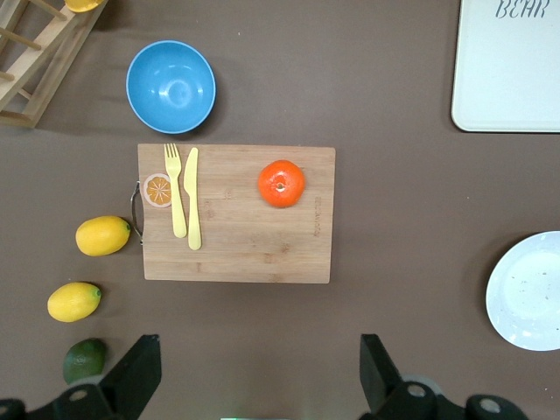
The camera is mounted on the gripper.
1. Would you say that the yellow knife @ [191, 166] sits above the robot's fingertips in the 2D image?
yes
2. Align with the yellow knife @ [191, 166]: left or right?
left
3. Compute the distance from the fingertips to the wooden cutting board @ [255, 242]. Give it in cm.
~42.6 cm
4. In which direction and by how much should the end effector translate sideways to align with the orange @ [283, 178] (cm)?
1.0 cm right
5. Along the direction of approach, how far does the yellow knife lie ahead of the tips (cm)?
~40.9 cm
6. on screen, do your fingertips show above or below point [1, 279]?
below
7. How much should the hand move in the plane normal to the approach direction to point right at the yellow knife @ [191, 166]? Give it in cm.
14.3 cm left, then 10.5 cm up
